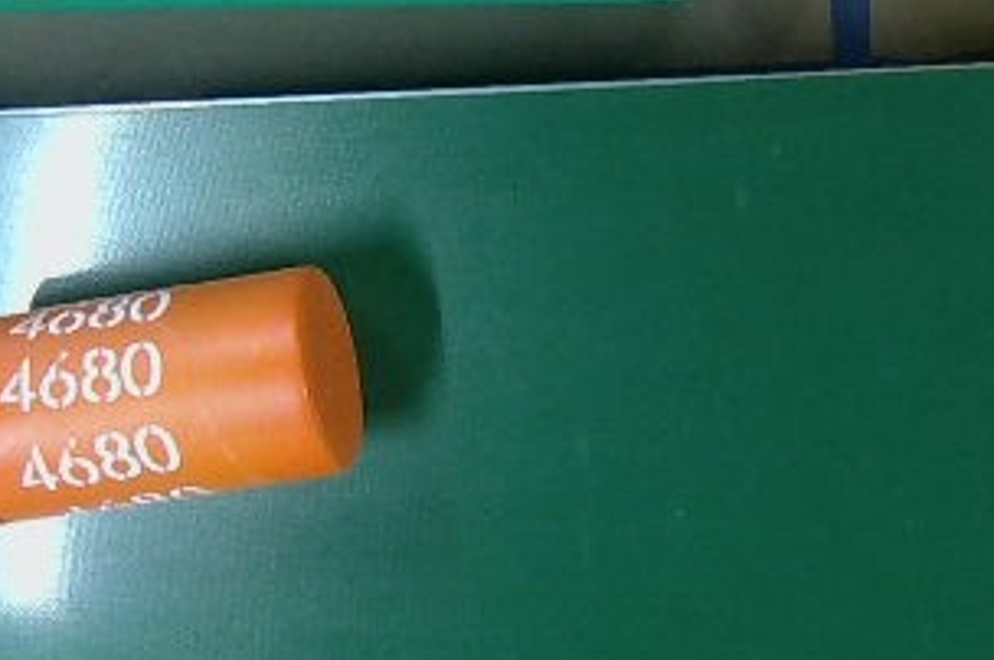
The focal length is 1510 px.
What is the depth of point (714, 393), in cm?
34.9
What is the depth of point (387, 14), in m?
0.40
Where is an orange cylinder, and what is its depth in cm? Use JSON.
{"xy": [191, 390], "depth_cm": 32.0}
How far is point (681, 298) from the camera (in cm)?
34.6
